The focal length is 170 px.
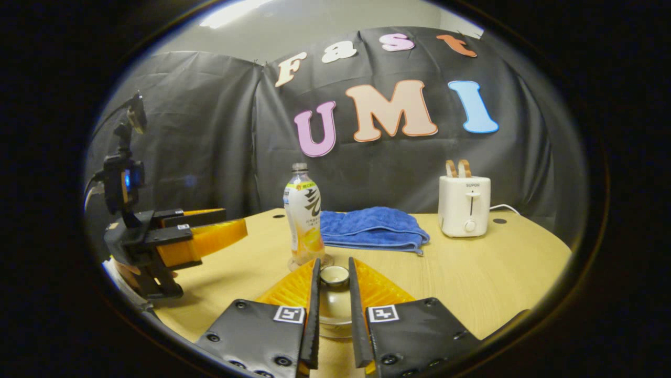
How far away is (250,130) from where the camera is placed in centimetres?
104.6

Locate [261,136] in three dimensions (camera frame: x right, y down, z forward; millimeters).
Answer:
(-534, -454, 1051)

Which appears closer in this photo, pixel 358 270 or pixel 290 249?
pixel 358 270

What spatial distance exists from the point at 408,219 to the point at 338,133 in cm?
57.8

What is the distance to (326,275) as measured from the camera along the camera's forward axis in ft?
0.391

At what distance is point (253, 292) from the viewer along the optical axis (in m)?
0.197

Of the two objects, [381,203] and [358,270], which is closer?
[358,270]

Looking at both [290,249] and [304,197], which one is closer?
[304,197]

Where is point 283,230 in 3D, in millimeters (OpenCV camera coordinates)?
(-179, 142, 528)

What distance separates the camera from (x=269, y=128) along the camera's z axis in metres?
1.010

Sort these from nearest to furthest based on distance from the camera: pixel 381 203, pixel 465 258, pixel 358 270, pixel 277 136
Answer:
pixel 358 270 → pixel 465 258 → pixel 381 203 → pixel 277 136

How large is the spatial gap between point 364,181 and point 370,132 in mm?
259

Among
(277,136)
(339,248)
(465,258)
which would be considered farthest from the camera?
(277,136)

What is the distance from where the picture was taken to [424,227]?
0.451 meters

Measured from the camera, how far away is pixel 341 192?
822 millimetres

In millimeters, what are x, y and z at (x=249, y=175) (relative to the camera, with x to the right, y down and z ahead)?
(-598, -132, 1039)

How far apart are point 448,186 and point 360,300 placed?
384 millimetres

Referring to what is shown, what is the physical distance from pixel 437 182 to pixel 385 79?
616 mm

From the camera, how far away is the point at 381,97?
2.147 feet

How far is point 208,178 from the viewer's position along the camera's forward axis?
2.680 ft

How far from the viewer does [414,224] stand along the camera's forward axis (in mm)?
409

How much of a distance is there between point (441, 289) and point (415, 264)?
0.296 feet

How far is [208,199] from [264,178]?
1.365 feet
